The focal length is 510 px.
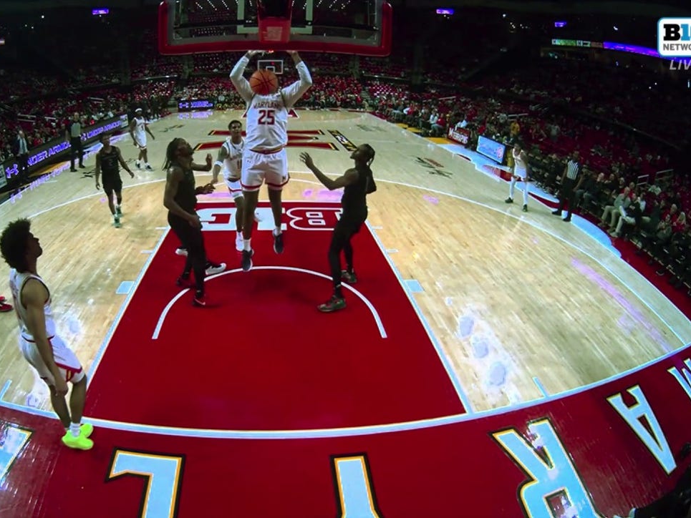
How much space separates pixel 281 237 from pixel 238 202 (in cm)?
89

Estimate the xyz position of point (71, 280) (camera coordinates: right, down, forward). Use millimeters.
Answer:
(-3787, 303, 6837)

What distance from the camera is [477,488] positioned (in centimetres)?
386

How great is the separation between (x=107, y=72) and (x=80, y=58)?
1869mm

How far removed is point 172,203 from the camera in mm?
5251

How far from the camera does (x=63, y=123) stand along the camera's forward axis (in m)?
19.7

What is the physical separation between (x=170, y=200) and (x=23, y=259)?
2179 mm

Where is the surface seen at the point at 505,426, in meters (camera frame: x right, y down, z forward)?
(1.36, 1.43, 4.50)

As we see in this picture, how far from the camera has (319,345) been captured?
5483mm

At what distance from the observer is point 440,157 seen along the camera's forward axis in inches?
658

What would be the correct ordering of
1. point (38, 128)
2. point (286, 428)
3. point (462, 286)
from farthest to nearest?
point (38, 128) > point (462, 286) > point (286, 428)

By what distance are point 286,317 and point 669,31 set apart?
1671cm

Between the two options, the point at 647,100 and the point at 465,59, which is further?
the point at 465,59

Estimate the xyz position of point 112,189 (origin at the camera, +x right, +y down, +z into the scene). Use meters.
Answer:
(-4.05, -1.20, 8.63)

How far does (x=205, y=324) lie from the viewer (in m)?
5.77

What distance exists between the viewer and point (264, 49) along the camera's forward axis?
6.53 m

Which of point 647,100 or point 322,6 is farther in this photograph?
point 647,100

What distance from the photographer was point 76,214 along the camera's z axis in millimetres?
9646

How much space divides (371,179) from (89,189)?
8.31 meters

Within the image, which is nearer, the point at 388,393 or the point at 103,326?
the point at 388,393

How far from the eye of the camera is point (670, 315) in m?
6.93

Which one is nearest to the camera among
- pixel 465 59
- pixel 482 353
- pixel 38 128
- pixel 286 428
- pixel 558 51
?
pixel 286 428

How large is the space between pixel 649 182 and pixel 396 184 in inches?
294
